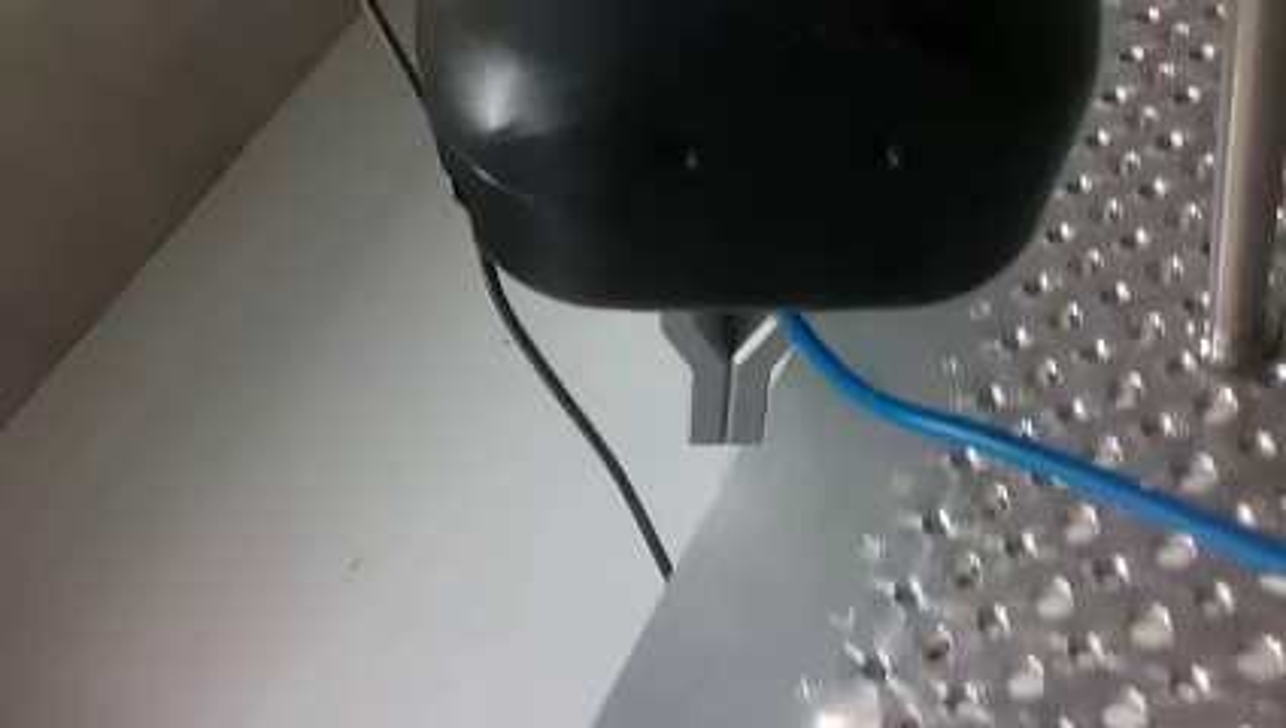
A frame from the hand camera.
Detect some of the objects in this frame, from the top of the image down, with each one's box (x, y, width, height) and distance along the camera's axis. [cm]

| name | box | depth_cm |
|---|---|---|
| metal rod | [1207, 0, 79, 370] | 17.7 |
| perforated metal sheet | [801, 0, 485, 728] | 21.3 |

